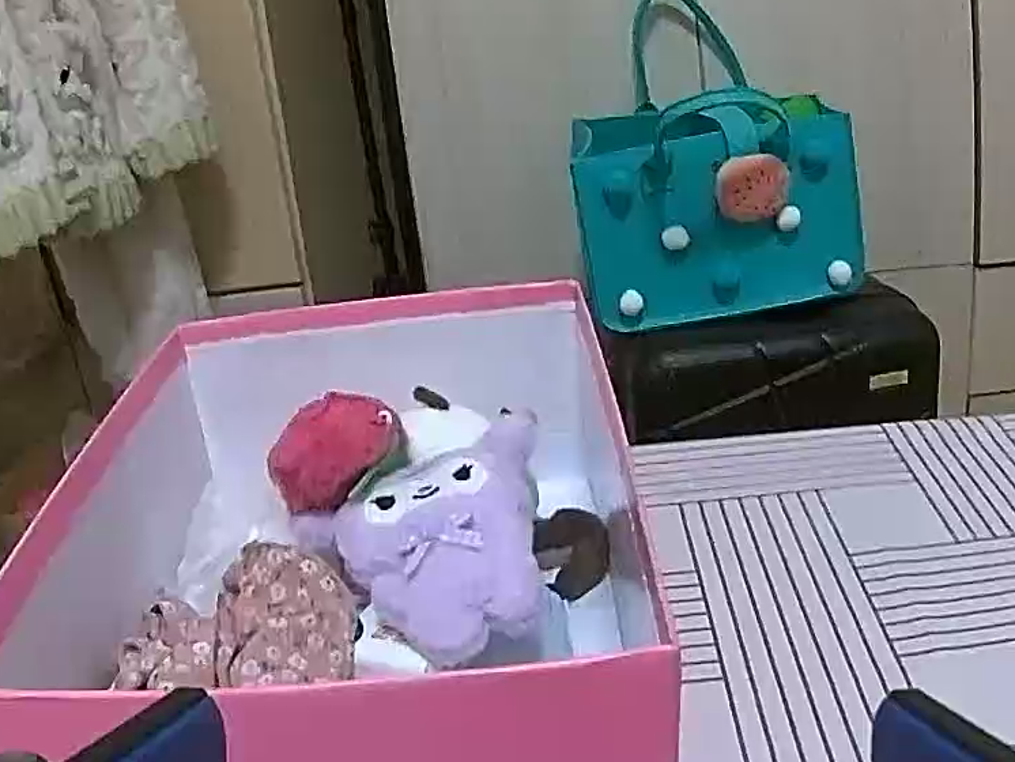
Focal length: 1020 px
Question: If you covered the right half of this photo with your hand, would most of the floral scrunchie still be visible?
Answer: yes

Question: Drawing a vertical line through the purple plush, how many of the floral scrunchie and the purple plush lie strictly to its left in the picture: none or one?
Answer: one

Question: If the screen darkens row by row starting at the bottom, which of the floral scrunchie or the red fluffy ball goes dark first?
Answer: the floral scrunchie

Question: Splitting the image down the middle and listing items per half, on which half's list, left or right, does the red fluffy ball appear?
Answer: left

